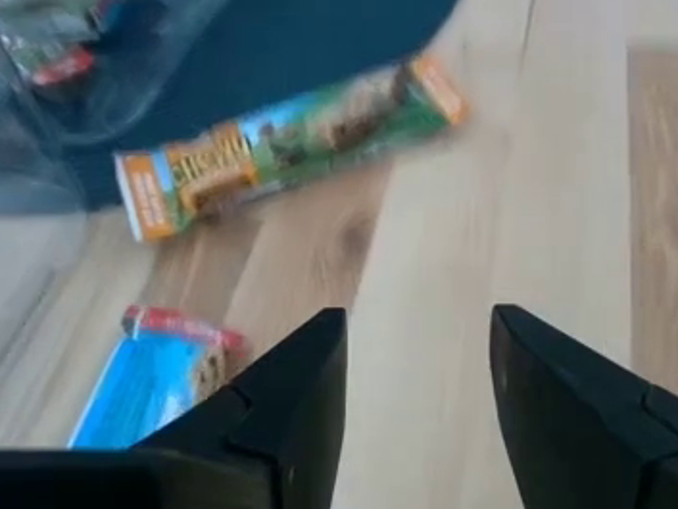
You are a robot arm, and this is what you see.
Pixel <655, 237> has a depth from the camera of 20.6 cm.
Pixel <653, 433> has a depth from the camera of 6.2 cm.
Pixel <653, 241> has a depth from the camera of 20.6 cm.
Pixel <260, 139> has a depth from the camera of 24.4 cm.
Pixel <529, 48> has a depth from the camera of 27.4 cm.
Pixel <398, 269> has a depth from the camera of 21.7 cm.
